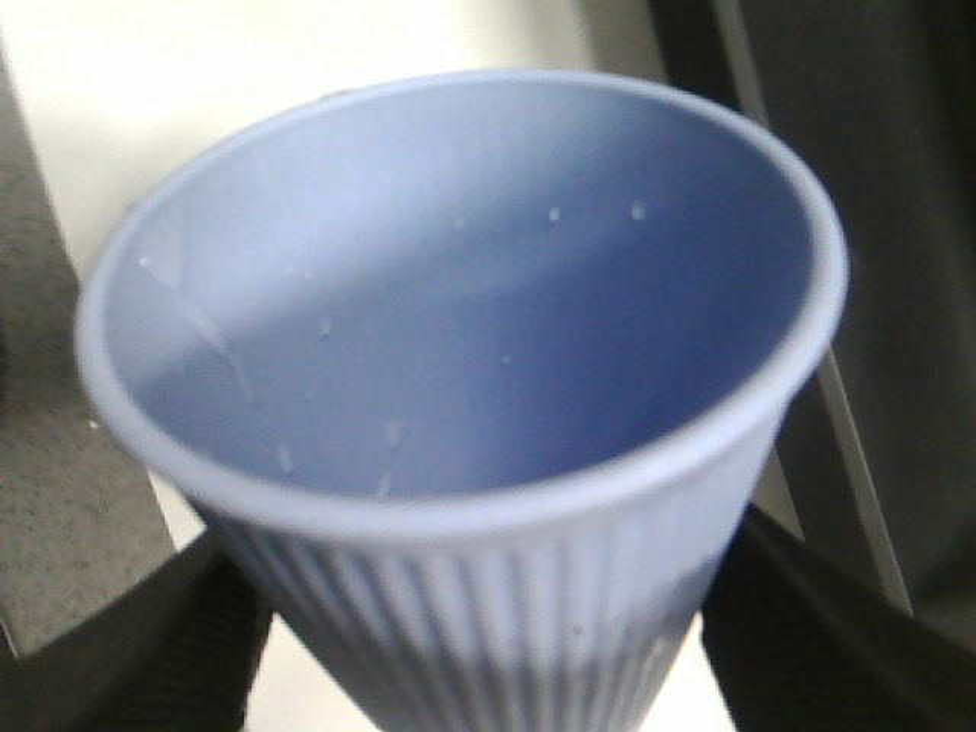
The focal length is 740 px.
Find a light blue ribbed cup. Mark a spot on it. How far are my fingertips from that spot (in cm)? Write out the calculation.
Where the fingertips would meet: pixel (498, 552), depth ≈ 11.7 cm
Light blue ribbed cup: pixel (462, 342), depth ≈ 13.4 cm
Forward = object depth - fingertip depth = 13.4 - 11.7 = 1.7 cm
Right of the fingertips ≈ -0.6 cm
Down from the fingertips ≈ -3.3 cm
Distance = sqrt(forward^2 + right^2 + down^2) = sqrt(1.7^2 + (-0.6)^2 + (-3.3)^2) = 3.8 cm
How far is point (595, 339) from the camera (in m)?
0.130
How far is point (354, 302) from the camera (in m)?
0.120
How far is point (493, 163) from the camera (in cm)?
11.7
